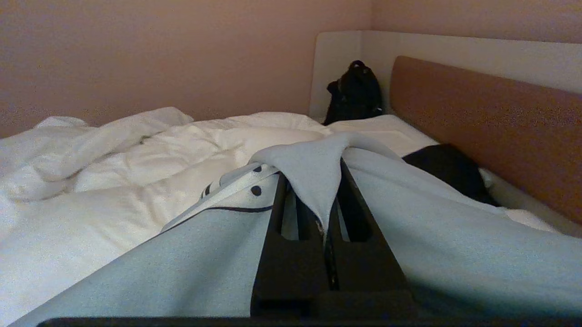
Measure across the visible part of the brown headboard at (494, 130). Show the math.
True size ≈ 30.0 cm
Opposite edges: (477, 161), (524, 82)
Apparent size = √((524 - 477)² + (161 - 82)²) = 92 px
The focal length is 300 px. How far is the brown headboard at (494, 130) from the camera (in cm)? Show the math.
Depth = focal length × true size / apparent size = 300 × 30.0 / 92 = 97.8 cm
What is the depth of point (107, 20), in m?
1.81
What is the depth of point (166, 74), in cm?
199.6
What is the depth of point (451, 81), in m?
1.20
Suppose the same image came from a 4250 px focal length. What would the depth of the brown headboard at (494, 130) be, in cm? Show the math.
Depth = focal length × true size / apparent size = 4250 × 30.0 / 92 = 1385.9 cm
